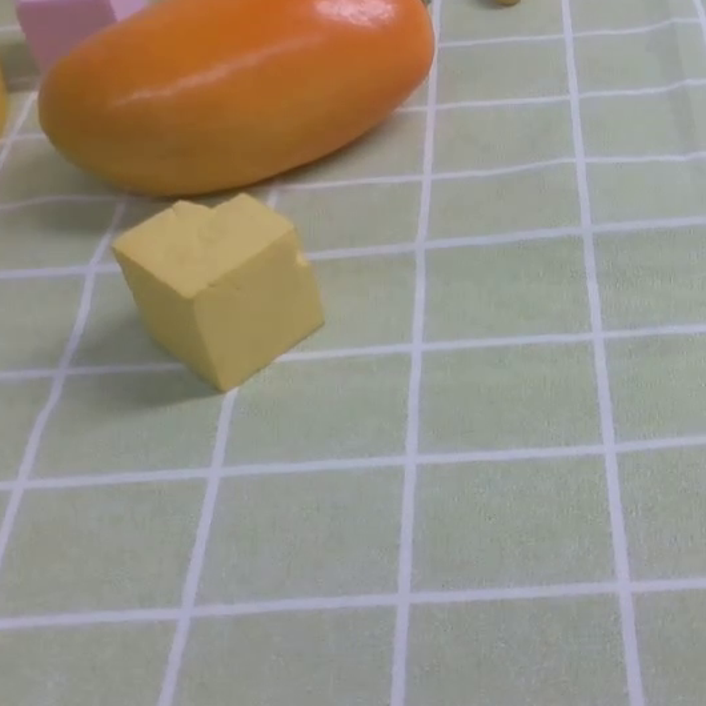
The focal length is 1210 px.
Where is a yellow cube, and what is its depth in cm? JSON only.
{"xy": [219, 277], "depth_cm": 30.4}
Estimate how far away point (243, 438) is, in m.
0.31
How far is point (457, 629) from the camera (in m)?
0.26
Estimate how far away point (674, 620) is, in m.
0.26
